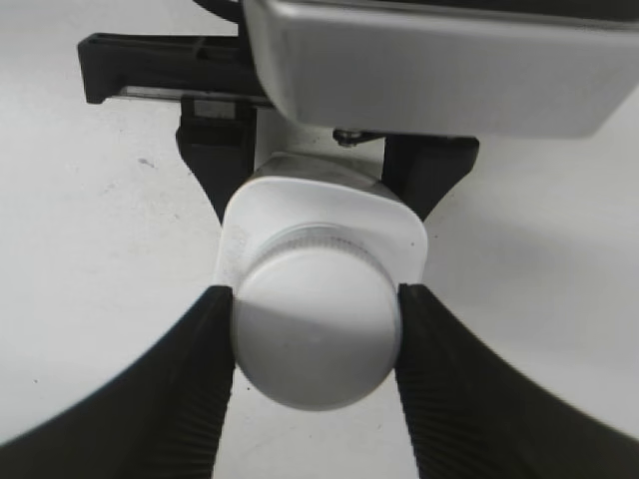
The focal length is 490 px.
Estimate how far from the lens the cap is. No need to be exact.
0.11 meters
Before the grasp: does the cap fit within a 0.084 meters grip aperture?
yes
